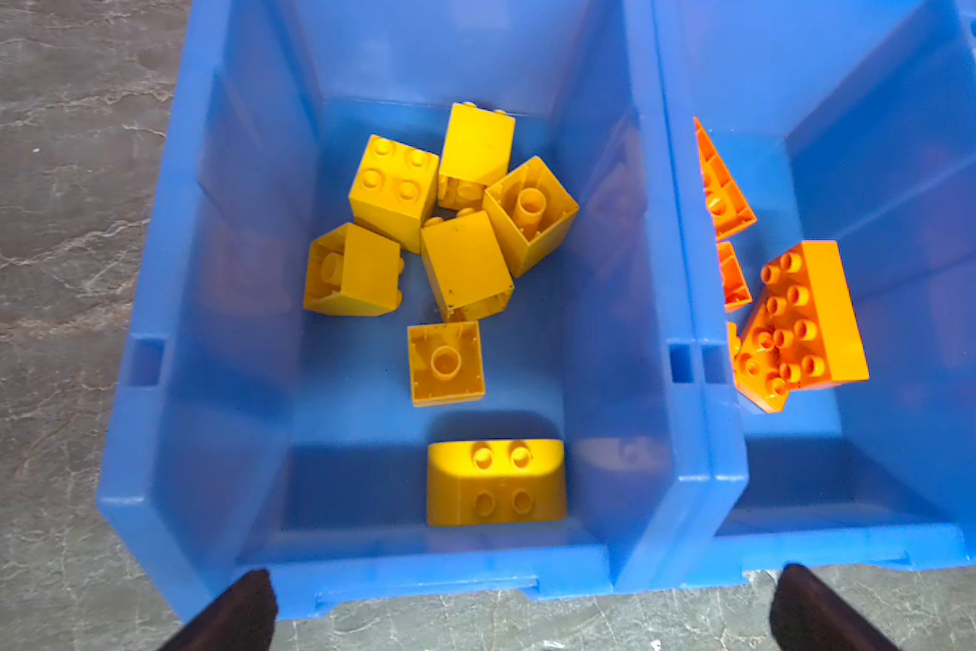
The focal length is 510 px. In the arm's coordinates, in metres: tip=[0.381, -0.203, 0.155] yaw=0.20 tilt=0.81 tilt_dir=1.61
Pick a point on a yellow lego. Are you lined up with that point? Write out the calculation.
Yellow lego: pixel (496, 481)
Where the gripper would land, going straight down: (475, 552)
Error right in the image ≈ 0.011 m
Error up in the image ≈ 0.023 m
Image right, in the arm's axes = (cos(yaw), sin(yaw)) = (cos(0.20), sin(0.20)) = (0.980, 0.199)
Image up, in the arm's axes = (-sin(yaw), cos(yaw)) = (-0.199, 0.980)
Move = error right × image right + error up × image up = 0.011 × (0.980, 0.199) + 0.023 × (-0.199, 0.980) = (0.006, 0.025) m
Target = tip + move = (0.381, -0.203) + (0.006, 0.025) = (0.387, -0.178) m
Distance to move = √(0.006² + 0.025²) = 0.026 m
Lined up (within 0.02 m)? 0.026 ≥ 0.02, so no
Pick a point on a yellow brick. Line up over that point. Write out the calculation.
Yellow brick: pixel (531, 208)
Where the gripper would land, going straight down: (475, 552)
Error right in the image ≈ 0.024 m
Error up in the image ≈ 0.136 m
Image right, in the arm's axes = (cos(yaw), sin(yaw)) = (cos(0.20), sin(0.20)) = (0.980, 0.199)
Image up, in the arm's axes = (-sin(yaw), cos(yaw)) = (-0.199, 0.980)
Move = error right × image right + error up × image up = 0.024 × (0.980, 0.199) + 0.136 × (-0.199, 0.980) = (-0.004, 0.138) m
Target = tip + move = (0.381, -0.203) + (-0.004, 0.138) = (0.377, -0.065) m
Distance to move = √((-0.004)² + 0.138²) = 0.138 m
Lined up to begin with (within 0.02 m)? 0.138 ≥ 0.02, so no
